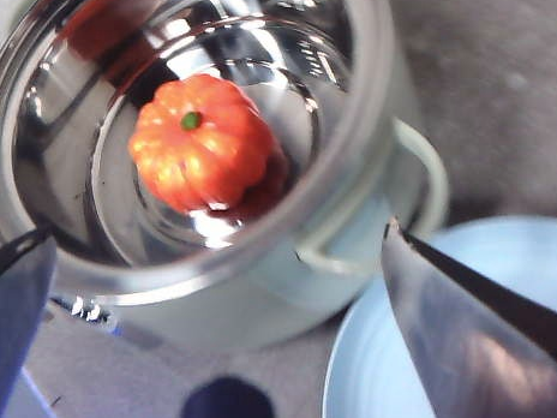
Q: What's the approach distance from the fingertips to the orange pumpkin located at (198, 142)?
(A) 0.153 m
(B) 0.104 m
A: (A) 0.153 m
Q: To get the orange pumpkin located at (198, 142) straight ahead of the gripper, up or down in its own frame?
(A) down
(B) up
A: (A) down
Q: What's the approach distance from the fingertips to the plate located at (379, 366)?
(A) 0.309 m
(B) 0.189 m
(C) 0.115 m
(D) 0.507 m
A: (C) 0.115 m
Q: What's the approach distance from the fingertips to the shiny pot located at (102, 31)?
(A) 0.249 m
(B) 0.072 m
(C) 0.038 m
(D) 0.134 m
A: (A) 0.249 m
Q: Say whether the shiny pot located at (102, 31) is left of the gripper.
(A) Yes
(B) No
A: (A) Yes
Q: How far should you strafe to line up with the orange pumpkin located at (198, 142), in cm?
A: 1.1 cm left.
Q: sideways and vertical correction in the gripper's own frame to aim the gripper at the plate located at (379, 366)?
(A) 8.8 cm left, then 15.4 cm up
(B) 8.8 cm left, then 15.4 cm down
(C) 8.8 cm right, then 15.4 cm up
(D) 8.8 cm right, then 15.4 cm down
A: (D) 8.8 cm right, then 15.4 cm down
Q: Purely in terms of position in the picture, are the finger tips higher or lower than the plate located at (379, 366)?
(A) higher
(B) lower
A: (A) higher
